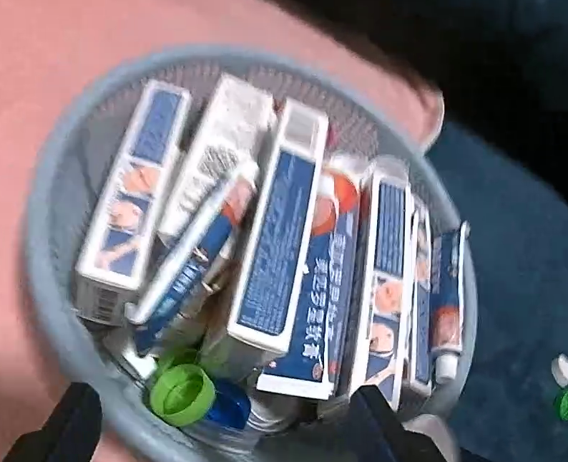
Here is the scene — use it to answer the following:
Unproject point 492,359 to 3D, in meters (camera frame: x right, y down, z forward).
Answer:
(0.175, 0.101, 0.325)

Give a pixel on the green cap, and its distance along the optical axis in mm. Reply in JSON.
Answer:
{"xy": [182, 392], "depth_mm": 183}

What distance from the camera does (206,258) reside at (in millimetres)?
154

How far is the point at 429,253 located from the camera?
26.2 centimetres

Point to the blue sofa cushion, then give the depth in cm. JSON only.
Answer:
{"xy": [552, 303], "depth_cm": 41.9}

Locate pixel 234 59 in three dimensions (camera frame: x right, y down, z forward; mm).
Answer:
(-28, -106, 256)

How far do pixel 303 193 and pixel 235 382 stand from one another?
0.286ft

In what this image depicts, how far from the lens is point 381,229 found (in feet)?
0.695

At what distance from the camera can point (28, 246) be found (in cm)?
14.9

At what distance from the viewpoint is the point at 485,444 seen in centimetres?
28.2

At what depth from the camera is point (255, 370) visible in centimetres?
16.7

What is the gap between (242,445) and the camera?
18.1cm

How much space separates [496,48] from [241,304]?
0.422 meters

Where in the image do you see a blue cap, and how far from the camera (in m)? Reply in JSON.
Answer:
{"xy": [232, 410], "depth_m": 0.188}

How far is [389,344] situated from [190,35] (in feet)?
1.062

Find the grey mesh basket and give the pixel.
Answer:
[60, 160]

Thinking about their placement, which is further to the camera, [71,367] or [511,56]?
[511,56]

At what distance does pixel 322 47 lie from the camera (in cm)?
46.1

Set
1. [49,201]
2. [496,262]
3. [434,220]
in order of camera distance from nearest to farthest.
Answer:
[49,201] < [434,220] < [496,262]

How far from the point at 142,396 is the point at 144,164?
0.347 ft
